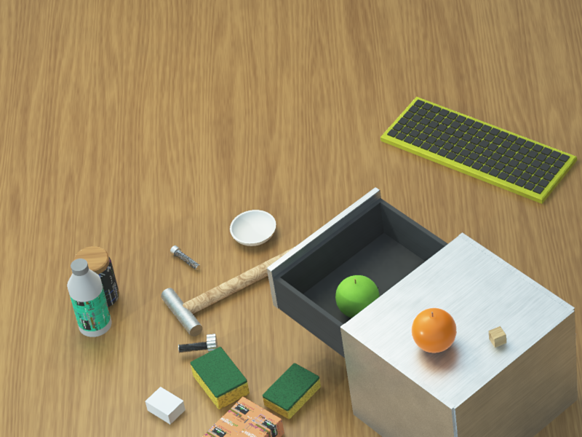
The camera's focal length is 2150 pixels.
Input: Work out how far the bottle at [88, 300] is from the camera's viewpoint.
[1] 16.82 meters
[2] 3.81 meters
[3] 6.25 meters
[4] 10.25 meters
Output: [2]
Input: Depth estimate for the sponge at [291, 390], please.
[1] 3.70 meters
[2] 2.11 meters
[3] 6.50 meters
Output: [1]
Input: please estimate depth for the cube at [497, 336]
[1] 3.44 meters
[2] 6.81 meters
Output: [1]
